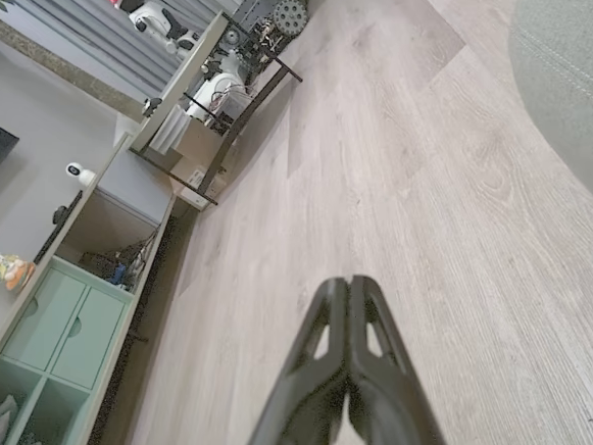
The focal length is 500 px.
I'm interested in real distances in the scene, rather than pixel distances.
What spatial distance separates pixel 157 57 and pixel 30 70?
0.852 m

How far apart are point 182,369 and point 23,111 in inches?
72.17

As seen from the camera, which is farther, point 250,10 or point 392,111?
point 250,10

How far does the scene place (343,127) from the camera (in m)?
1.587

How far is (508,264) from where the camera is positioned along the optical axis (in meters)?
0.714

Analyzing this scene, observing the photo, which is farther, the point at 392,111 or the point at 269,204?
the point at 269,204

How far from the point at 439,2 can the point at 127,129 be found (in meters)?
2.065

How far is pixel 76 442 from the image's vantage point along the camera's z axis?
1.544 metres

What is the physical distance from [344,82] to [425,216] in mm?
996

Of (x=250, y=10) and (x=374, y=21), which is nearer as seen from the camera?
(x=374, y=21)

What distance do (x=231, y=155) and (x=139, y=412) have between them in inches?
52.97

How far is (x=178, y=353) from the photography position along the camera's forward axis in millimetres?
1730

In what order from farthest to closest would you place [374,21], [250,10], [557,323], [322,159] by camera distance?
[250,10] → [374,21] → [322,159] → [557,323]

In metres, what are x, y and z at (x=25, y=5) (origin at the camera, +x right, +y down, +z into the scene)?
(-1.797, -1.443, 3.467)

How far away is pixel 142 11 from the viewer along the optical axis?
3.120 meters

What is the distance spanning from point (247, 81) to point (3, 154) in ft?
4.913

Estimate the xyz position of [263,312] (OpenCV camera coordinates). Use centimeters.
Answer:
(-8.3, 23.8, 134.4)

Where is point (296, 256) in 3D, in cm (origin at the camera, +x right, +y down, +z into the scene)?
(0.2, 9.2, 134.8)

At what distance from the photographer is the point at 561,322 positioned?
594 millimetres

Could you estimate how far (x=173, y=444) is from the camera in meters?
1.389

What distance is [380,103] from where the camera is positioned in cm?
143.2

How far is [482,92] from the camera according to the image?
1.013m

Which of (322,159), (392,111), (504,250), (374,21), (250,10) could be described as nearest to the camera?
(504,250)
